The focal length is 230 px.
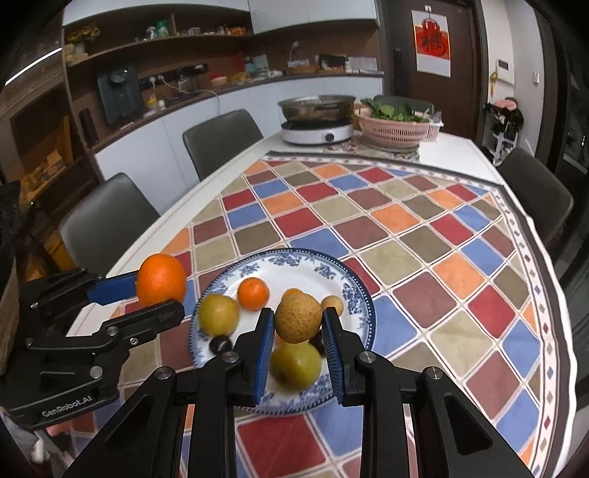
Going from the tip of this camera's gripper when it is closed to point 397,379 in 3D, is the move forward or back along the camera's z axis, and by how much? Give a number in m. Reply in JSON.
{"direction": "back", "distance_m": 0.067}

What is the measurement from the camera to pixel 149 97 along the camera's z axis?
3.125 feet

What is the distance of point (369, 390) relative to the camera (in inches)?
2.44

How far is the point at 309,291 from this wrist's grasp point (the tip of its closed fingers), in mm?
150

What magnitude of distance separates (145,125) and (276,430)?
115.8 cm

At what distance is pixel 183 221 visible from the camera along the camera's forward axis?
0.448 meters

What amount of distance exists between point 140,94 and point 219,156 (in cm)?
87.1

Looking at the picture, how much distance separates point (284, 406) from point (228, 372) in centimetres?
14.6

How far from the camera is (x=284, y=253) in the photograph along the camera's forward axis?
0.319m

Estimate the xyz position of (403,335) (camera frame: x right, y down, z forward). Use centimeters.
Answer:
(11.7, 9.1, 22.2)

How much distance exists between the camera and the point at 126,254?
0.395 meters

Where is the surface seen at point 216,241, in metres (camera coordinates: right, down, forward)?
(-0.144, -0.022, 0.382)

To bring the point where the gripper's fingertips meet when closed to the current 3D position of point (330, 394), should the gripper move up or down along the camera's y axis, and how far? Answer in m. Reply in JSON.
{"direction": "down", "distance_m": 0.093}

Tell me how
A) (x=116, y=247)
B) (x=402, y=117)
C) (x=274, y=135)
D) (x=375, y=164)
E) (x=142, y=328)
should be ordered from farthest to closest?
(x=274, y=135), (x=116, y=247), (x=402, y=117), (x=375, y=164), (x=142, y=328)

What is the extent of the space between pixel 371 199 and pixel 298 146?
0.396 metres

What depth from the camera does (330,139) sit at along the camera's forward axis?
61.7 cm

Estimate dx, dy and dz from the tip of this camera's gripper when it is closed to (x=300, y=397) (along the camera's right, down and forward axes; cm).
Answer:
(0.1, 9.8, 5.3)

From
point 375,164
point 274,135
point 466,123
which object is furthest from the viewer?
point 466,123

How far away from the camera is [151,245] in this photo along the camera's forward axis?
40.6 centimetres

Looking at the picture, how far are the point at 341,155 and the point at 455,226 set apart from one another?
1.245 ft

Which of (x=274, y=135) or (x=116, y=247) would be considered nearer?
(x=116, y=247)

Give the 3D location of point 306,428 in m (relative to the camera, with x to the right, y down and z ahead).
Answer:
(0.008, 0.165, 0.167)

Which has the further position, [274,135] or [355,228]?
[274,135]

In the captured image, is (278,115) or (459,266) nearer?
(459,266)

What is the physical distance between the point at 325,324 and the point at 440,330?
197 mm

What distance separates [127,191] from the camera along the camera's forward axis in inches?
25.48

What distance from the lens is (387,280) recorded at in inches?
10.95
